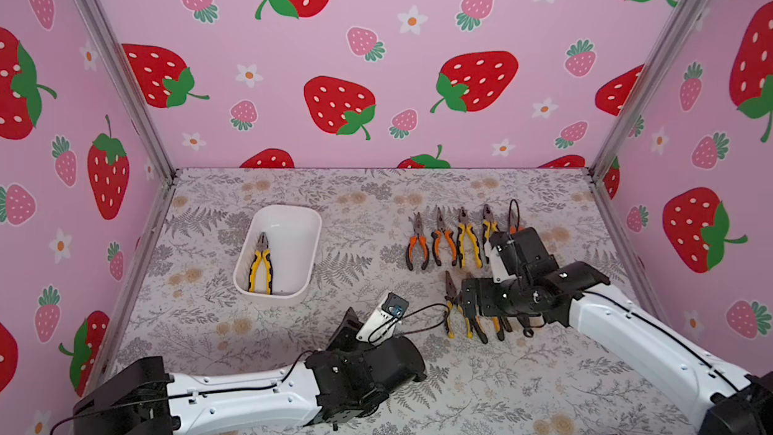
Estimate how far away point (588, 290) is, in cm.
57.7
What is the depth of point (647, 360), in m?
0.495
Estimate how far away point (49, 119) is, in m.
0.784
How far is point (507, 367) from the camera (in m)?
0.894
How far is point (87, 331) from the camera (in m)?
0.918
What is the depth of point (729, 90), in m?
0.828
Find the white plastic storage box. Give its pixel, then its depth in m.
(293, 232), 1.091 m
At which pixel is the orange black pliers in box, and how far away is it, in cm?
(435, 236), 108.8 cm
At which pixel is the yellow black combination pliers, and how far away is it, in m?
(263, 253), 1.047 m
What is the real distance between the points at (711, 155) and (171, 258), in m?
1.153
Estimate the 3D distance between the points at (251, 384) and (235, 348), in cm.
44.0
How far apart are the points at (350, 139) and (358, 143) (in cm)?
2.5
